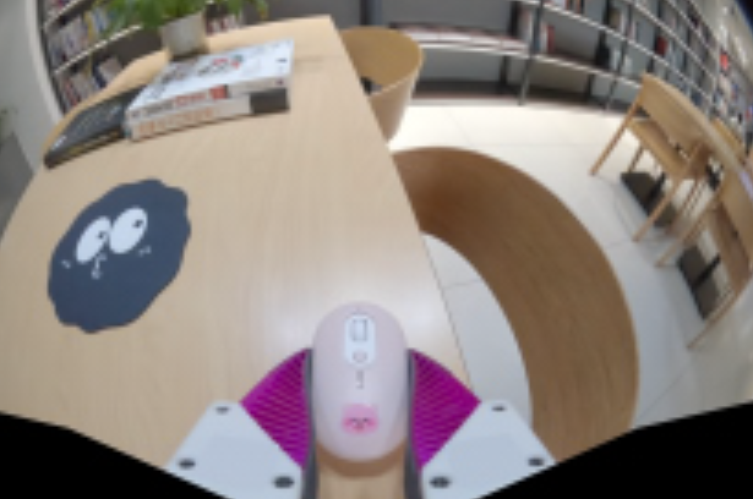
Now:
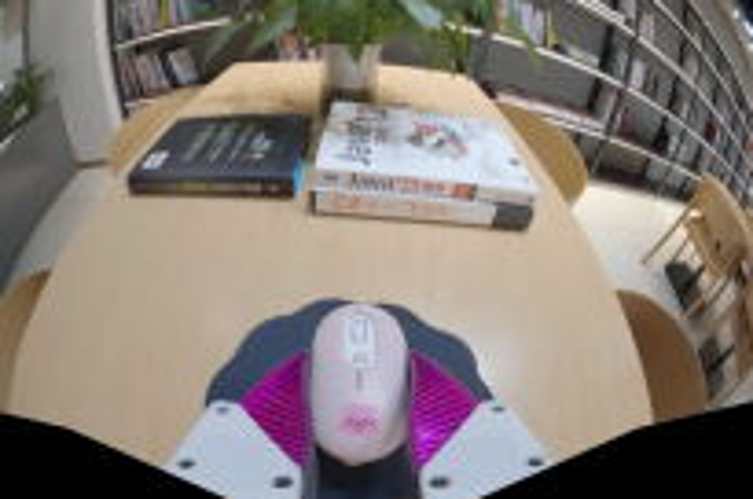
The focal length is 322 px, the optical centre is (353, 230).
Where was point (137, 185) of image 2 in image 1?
[49, 161]
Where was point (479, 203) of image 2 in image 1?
[234, 98]
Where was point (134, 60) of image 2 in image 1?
[71, 80]
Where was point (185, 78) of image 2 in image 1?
hidden
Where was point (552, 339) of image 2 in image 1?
[272, 181]
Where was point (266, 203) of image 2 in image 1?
[114, 145]
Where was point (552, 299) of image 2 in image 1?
[289, 152]
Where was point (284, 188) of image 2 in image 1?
[119, 132]
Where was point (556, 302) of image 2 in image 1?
[291, 154]
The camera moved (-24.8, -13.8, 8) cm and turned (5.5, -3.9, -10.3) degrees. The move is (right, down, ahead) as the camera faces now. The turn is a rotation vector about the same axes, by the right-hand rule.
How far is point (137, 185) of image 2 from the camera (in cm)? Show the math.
In image 1: (49, 161)
Lens distortion: too large to triangulate
Depth ≈ 36.4 cm
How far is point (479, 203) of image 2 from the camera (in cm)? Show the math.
In image 1: (234, 98)
Lens distortion: too large to triangulate
Depth ≈ 34.5 cm
